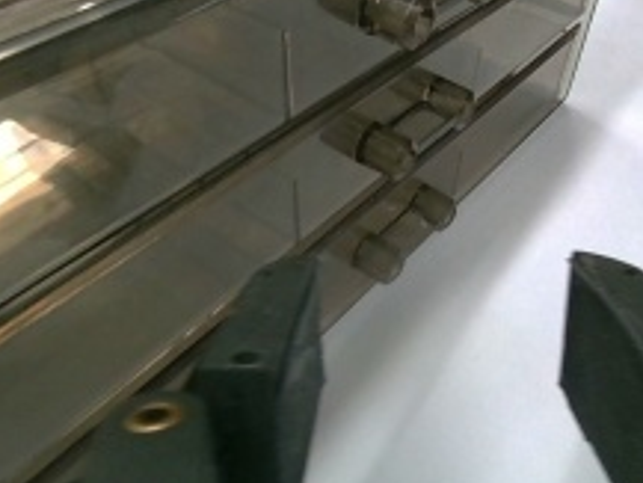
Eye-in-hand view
depth from camera for the spot at (146, 315)
(Unit: cm) A rough figure will do. Write numbers in words. Answer: Ten centimetres
The spot at (10, 383) is how far from the camera, in cm? A rough figure will do. Write numbers in words. Answer: Eight centimetres
Please tell me the depth of the spot at (179, 448) as seen from the camera. (Unit: cm) A rough figure will do. Write numbers in words. Answer: Six centimetres
Say how much deeper the spot at (259, 200) sits than the spot at (614, 419). (Unit: cm) A rough figure will do. Write numbers in words. Answer: Three centimetres
Length of the straight line joining the spot at (179, 448) and the spot at (10, 383), in cm? A rough figure will do. Write numbers in words. Answer: Three centimetres
At what distance from the camera does the spot at (282, 330) appear, in cm? A rough figure will do. Write numbers in words. Answer: Eight centimetres
How far back from the lens is the spot at (490, 419), in cm? A rough figure will do. Write numbers in words. Answer: Sixteen centimetres
